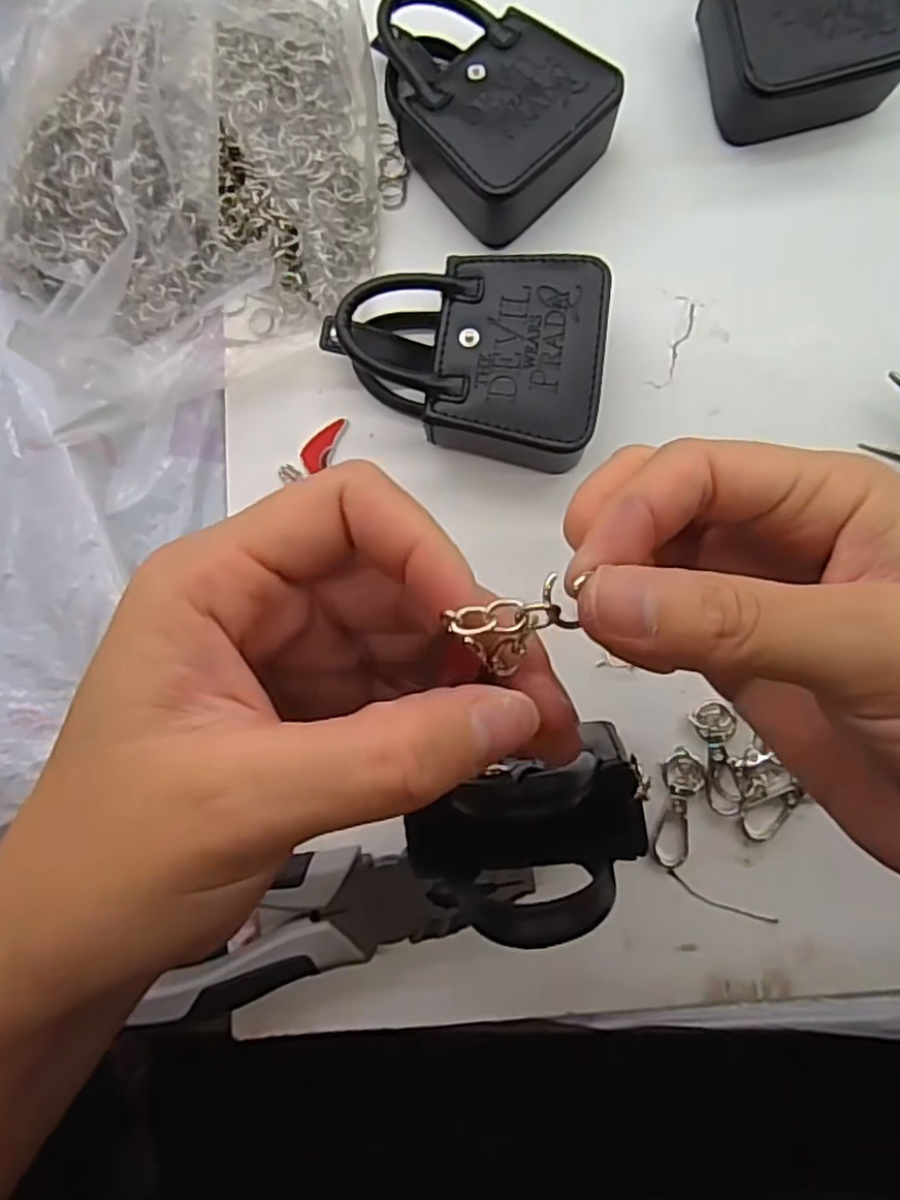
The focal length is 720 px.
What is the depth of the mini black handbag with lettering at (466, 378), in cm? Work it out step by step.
Endpoints: (320, 347), (605, 347)
Actual size: about 11.0 cm
Apparent size = 605 - 320 = 285 px
Depth = focal length * actual size / apparent size = 720 * 11.0 / 285 = 27.8 cm
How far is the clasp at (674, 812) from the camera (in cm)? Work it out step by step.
Endpoints: (685, 748), (670, 872)
Actual size: about 4.6 cm
Apparent size = sqrt((685 - 670)^2 + (872 - 748)^2) = 125 px
Depth = focal length * actual size / apparent size = 720 * 4.6 / 125 = 26.5 cm
